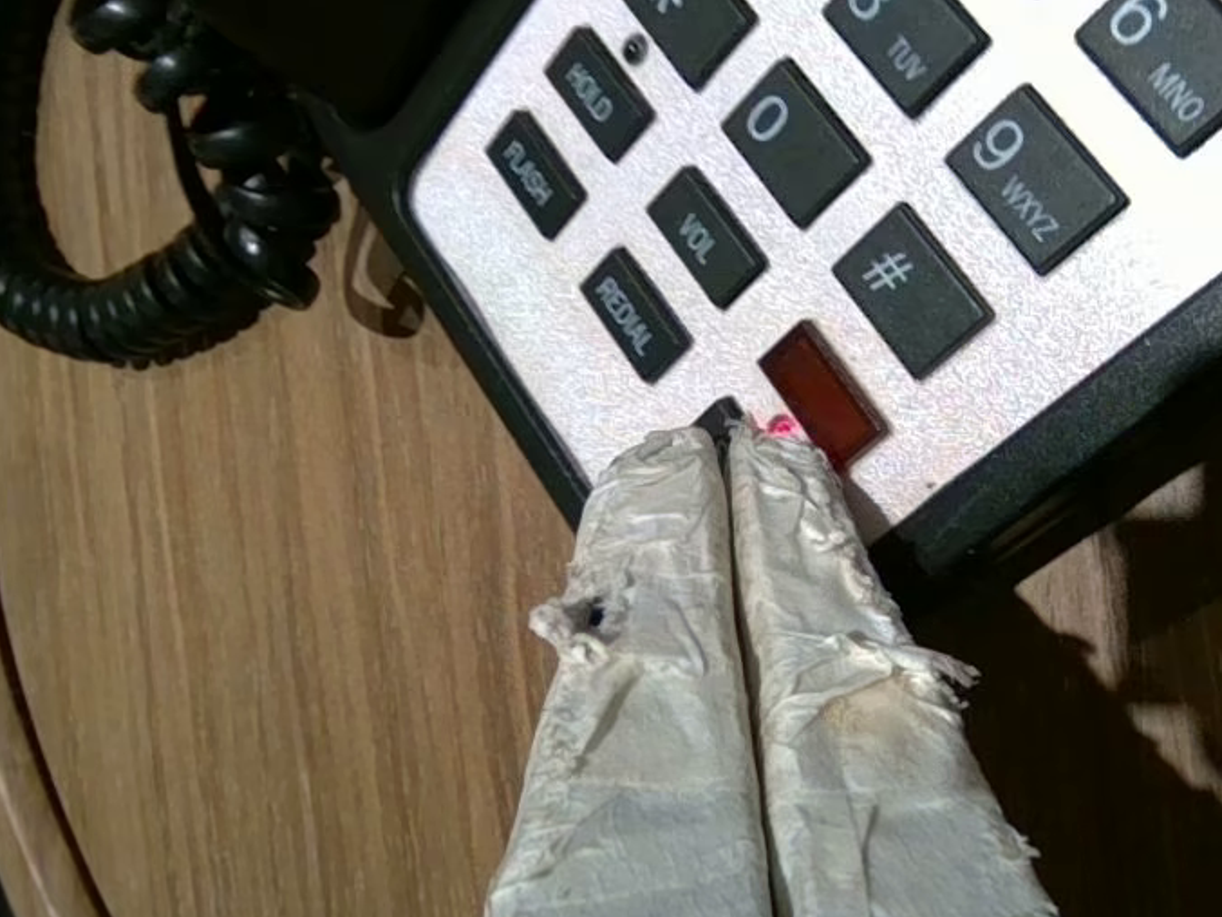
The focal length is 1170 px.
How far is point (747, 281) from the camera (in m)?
0.126
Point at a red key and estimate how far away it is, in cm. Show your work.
Location: (823, 393)
Endpoints: (780, 338), (861, 451)
Apparent span = √((861 - 780)² + (451 - 338)²) = 139 px
Actual span ≈ 1.5 cm
Distance = focal length × actual span / apparent span = 1170 × 1.5 / 139 = 12.6 cm
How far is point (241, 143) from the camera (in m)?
0.160
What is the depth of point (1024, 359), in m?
0.110
